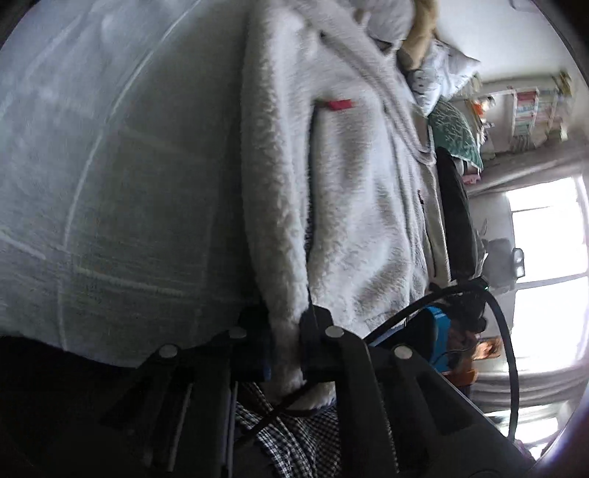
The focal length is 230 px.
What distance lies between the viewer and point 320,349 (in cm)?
7.1

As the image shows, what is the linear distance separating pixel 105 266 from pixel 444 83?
50.87 inches

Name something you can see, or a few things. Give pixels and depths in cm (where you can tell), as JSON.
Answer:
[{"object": "white fleece jacket", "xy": [342, 176]}, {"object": "dark garment", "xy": [454, 217], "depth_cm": 54.4}, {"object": "black cable", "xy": [503, 330]}, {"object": "pale grey checked bedspread", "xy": [122, 176], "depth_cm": 7.6}]

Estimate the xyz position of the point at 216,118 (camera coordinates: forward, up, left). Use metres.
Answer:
(0.112, 0.067, 0.039)

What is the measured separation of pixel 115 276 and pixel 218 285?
51 mm

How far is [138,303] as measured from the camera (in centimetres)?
7.9

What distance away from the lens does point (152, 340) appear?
8.1 centimetres

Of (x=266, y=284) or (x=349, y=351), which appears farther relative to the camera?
(x=266, y=284)

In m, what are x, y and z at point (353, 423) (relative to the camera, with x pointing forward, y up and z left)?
(0.038, -0.045, -0.016)

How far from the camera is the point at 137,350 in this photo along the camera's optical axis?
75 millimetres

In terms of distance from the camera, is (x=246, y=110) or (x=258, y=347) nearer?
(x=258, y=347)

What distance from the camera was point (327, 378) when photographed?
0.208ft

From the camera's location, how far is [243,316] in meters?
0.091

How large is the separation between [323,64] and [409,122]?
281 millimetres

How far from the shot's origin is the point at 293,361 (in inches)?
3.33

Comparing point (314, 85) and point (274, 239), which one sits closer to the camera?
point (274, 239)

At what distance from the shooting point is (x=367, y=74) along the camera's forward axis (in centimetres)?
26.6

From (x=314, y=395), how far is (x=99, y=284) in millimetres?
106
